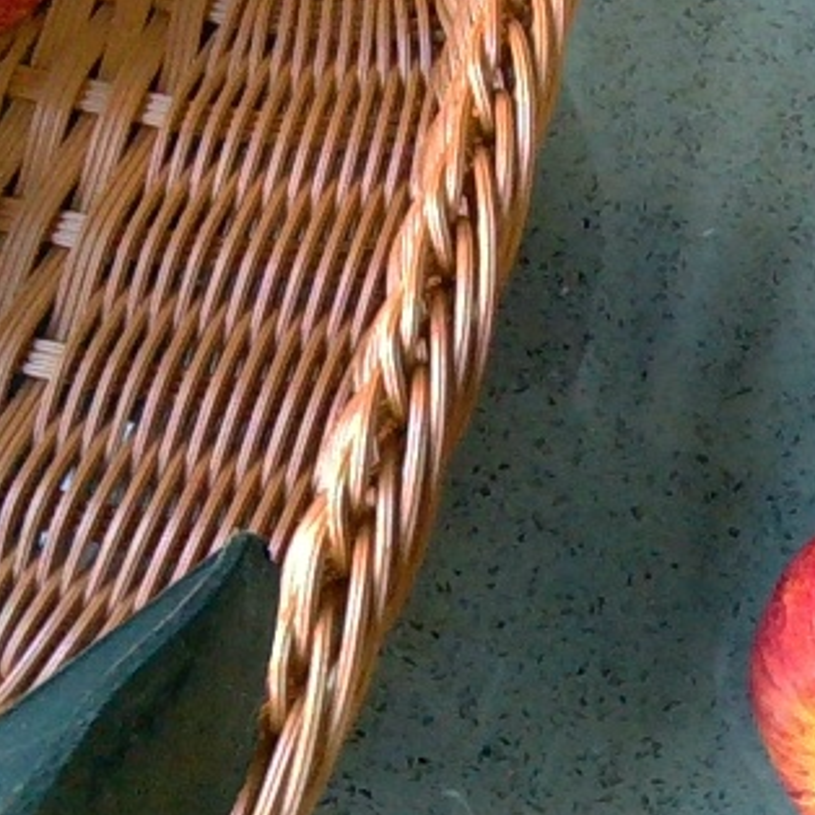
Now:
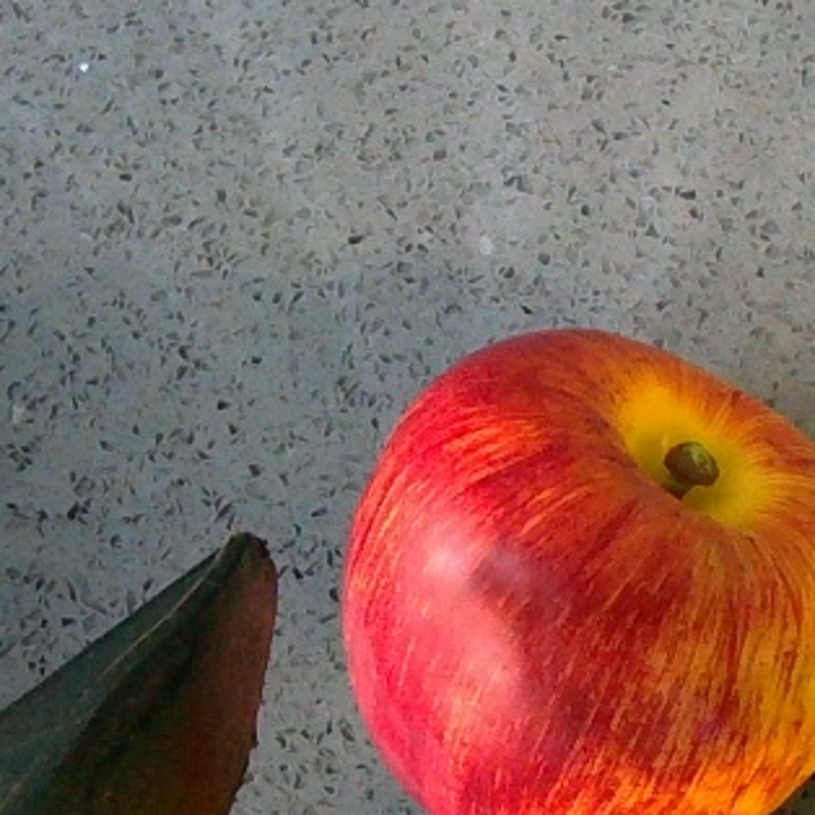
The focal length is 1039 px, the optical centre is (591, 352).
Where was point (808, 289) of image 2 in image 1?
out of view
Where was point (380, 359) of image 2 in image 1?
out of view
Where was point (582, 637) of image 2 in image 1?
out of view
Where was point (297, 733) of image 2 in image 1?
out of view
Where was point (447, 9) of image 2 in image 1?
out of view
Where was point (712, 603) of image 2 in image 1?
out of view
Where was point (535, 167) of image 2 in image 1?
out of view
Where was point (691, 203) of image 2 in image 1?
out of view
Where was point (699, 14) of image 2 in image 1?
out of view
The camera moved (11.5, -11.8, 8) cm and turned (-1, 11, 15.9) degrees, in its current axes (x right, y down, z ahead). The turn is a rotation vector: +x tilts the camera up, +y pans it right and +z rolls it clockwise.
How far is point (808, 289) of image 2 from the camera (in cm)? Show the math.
Same point in image 1: out of view, so can't triangulate
Estimated depth ≈ 21.4 cm
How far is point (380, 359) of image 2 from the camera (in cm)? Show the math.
Same point in image 1: out of view, so can't triangulate
Estimated depth ≈ 20.2 cm
